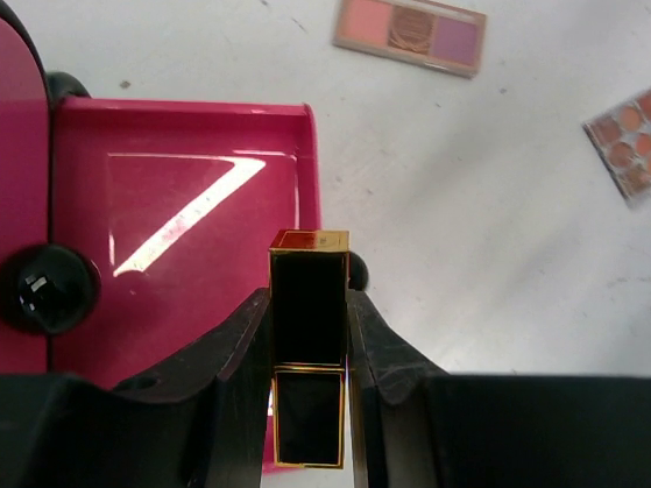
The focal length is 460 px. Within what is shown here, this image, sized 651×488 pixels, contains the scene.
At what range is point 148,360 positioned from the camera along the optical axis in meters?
0.221

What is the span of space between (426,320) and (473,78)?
0.179 meters

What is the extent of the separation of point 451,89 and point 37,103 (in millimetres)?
262

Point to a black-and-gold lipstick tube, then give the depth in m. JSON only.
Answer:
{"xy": [309, 280], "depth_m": 0.127}

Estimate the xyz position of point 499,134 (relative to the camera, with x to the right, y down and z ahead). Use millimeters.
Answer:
(126, -79, 331)

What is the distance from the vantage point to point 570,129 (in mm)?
336

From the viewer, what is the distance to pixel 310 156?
0.227m

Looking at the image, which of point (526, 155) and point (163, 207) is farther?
point (526, 155)

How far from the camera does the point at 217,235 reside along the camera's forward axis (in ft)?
0.777

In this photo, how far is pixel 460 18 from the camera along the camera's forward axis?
33.1cm

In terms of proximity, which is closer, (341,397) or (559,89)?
(341,397)

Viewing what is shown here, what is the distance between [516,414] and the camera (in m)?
0.032

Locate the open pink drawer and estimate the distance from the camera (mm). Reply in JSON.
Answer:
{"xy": [174, 108], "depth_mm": 211}

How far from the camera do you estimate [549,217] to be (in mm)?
327

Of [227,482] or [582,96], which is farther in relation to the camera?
[582,96]

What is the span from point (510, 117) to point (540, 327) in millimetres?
153

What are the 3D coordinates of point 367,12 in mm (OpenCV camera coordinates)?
(30, -165, 326)

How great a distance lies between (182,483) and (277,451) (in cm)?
8.8

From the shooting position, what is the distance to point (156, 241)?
0.753 feet
